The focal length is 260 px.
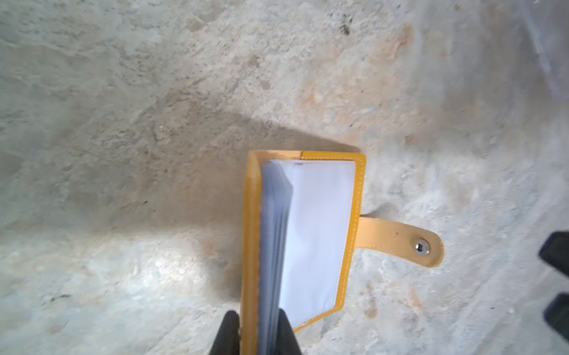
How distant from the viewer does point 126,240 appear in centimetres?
12.5

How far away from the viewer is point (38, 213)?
0.107 m

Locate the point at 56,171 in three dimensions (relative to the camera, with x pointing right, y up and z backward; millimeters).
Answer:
(-105, 3, -108)

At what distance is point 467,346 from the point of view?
10.32 inches

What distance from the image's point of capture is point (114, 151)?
11.6cm

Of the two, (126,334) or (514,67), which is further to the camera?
(514,67)

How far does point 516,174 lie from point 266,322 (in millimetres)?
268

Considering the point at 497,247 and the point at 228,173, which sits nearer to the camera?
the point at 228,173

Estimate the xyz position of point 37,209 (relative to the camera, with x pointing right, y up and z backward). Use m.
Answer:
(-0.113, -0.014, -0.107)

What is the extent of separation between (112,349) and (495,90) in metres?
0.304

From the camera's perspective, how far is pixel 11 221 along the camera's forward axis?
0.104 m

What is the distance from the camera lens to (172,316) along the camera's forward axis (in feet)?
0.465

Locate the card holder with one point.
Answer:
(318, 234)

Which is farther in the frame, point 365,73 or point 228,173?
point 365,73

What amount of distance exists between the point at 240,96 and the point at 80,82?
2.91 inches

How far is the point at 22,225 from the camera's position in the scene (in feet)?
0.347

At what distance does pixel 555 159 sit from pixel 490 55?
0.128m

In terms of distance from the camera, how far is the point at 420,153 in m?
0.195
